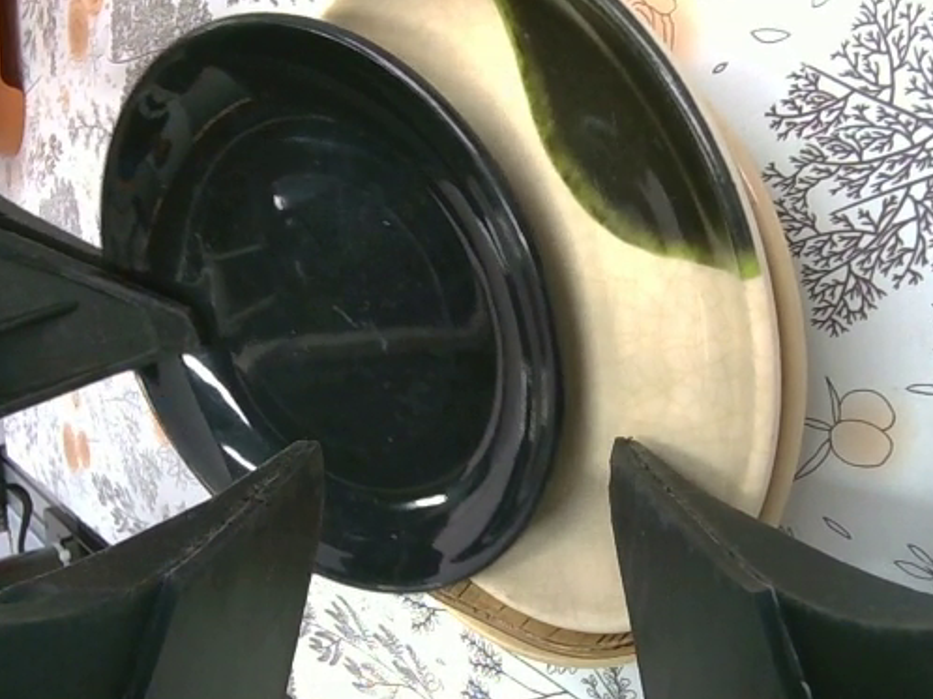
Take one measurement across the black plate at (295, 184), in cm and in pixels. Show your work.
Real span ≈ 13.9 cm
Edge pixels: (250, 15), (419, 589)
Apparent span = √((419 − 250)² + (589 − 15)²) = 598 px
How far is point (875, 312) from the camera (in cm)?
13.2
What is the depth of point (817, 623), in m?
0.060
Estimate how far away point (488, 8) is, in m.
0.136
